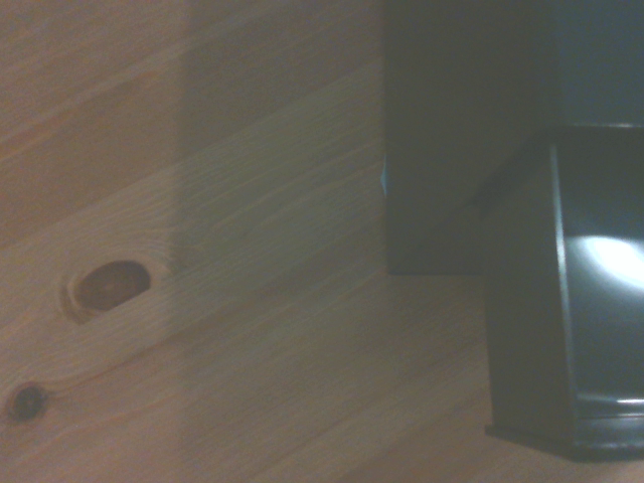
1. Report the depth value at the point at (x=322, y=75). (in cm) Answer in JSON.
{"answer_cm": 29.5}
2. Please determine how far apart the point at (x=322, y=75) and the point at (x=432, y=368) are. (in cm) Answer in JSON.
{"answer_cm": 14.7}
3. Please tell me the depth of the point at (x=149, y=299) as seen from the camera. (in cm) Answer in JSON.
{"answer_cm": 26.9}
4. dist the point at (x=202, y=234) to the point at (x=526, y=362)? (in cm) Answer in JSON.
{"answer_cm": 17.2}
